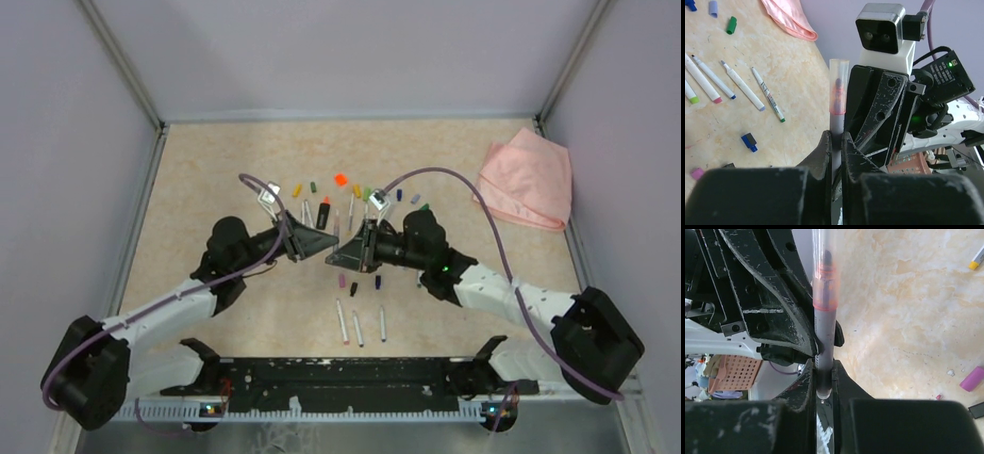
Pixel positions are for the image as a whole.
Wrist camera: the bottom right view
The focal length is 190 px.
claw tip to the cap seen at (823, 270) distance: 0.084 metres
